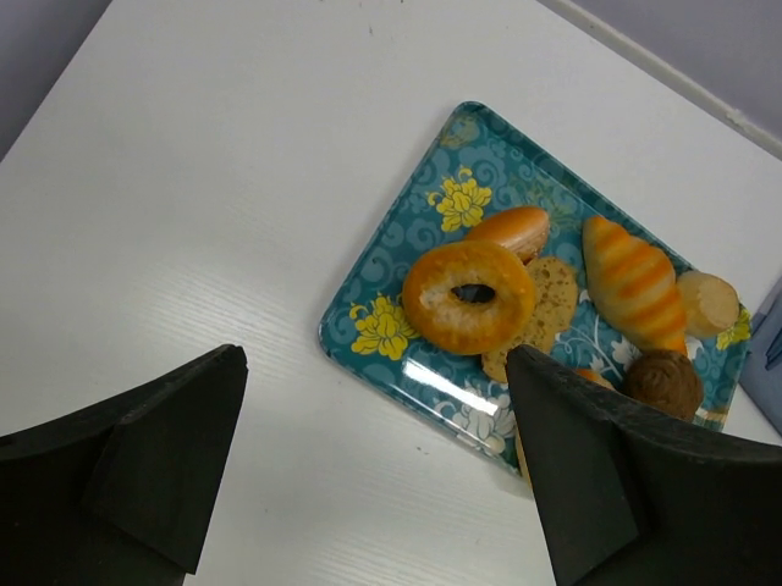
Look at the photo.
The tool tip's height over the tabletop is two hundred twenty-three millimetres.
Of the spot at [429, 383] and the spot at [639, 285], the spot at [639, 285] is higher.
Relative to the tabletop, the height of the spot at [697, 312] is thirty-seven millimetres.
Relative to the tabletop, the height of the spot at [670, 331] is forty millimetres.
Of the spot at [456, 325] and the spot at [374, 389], the spot at [456, 325] is higher.
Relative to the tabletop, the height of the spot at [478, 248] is sixty-seven millimetres.
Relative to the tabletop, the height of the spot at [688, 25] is thirty-three millimetres.
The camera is three hundred sixty-nine millimetres above the tabletop.
